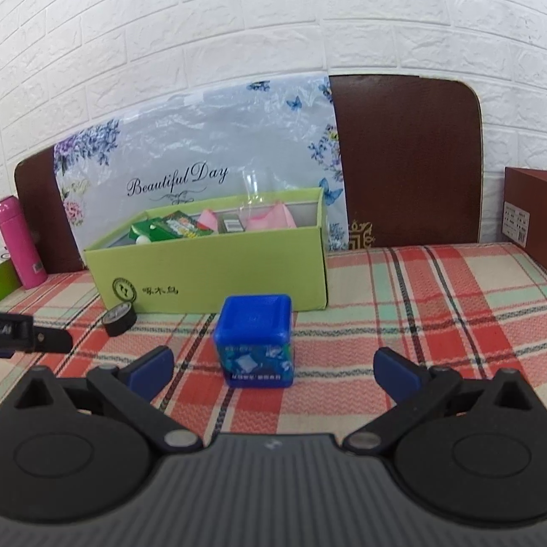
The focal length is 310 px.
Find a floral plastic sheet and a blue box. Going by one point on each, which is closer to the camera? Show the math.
Floral plastic sheet: at (253, 139), depth ≈ 39.5 cm
Blue box: at (251, 335), depth ≈ 21.1 cm
Depths: 21.1 < 39.5
Closer: blue box
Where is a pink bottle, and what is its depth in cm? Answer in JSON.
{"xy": [10, 219], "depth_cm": 45.1}
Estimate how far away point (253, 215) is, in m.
0.436
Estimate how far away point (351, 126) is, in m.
0.370
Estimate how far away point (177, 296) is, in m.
0.331
